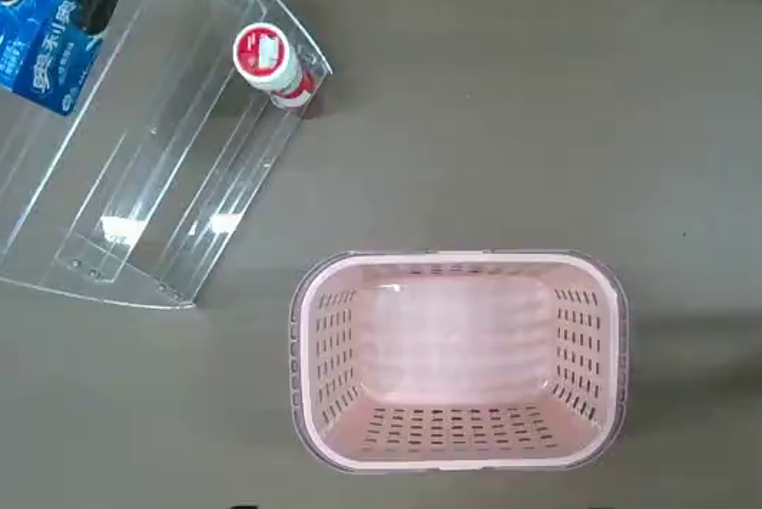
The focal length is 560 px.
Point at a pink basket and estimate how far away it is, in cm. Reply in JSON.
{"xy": [440, 360], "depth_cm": 66.6}
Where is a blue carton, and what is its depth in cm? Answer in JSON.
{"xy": [47, 49], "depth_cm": 38.7}
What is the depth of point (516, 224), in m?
0.655
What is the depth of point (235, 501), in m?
0.681
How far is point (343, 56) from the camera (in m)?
0.625
